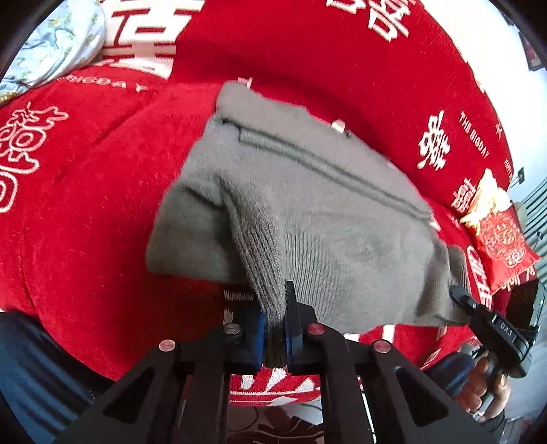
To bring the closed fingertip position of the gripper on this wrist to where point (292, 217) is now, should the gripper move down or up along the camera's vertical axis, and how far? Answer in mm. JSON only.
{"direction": "up", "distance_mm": 48}

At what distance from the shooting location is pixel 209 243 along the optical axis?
0.13m

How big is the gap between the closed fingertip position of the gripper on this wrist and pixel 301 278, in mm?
27

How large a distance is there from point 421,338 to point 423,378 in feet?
0.77

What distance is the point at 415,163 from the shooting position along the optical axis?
0.52m

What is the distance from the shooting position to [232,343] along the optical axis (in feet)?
0.24

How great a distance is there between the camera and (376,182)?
0.27 metres

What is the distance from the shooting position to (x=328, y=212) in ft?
0.67

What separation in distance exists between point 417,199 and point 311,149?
0.813 ft

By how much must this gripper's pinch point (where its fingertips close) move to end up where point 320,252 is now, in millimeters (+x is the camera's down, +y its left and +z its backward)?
(-20, -36, -37)

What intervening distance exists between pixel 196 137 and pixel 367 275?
21.9 centimetres

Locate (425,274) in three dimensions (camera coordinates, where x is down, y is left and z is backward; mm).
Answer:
(55, -203, -229)

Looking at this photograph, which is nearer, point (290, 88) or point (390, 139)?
point (290, 88)

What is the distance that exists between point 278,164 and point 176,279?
0.496 ft

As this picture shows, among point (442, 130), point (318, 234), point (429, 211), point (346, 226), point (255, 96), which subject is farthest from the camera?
point (442, 130)

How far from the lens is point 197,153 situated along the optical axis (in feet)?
0.54

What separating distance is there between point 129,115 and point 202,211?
0.758 ft

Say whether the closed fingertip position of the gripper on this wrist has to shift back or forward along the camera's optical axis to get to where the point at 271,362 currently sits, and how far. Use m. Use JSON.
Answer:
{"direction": "back", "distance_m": 0.042}

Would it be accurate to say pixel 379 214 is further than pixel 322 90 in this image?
No

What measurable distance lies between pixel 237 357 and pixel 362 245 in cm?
16.8

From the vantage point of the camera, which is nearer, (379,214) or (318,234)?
(318,234)

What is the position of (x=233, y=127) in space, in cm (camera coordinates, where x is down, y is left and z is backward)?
(-11.6, 4.6, -20.9)

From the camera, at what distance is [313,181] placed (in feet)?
0.73

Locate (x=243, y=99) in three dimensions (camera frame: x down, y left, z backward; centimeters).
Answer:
(-18.7, 4.5, -24.9)

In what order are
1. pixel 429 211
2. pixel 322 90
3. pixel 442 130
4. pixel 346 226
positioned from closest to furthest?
pixel 346 226 < pixel 429 211 < pixel 322 90 < pixel 442 130

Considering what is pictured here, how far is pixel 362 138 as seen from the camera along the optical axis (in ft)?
1.59

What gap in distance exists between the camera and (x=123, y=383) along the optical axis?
0.139 ft
